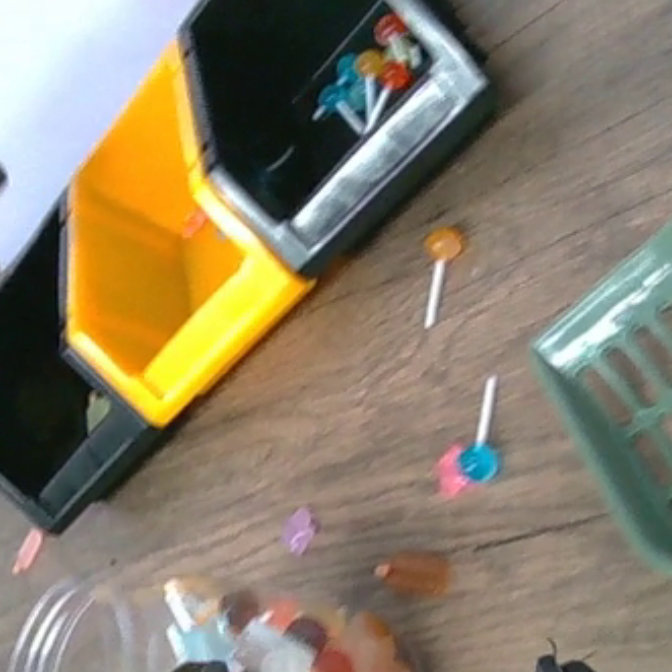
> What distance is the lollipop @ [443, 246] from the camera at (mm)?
approx. 339 millimetres
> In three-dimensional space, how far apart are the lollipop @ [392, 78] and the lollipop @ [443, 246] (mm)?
approx. 118 millimetres
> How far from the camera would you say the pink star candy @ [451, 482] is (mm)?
approx. 306 millimetres
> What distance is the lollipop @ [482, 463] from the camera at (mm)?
approx. 294 millimetres
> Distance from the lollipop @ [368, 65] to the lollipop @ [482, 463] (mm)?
approx. 237 millimetres
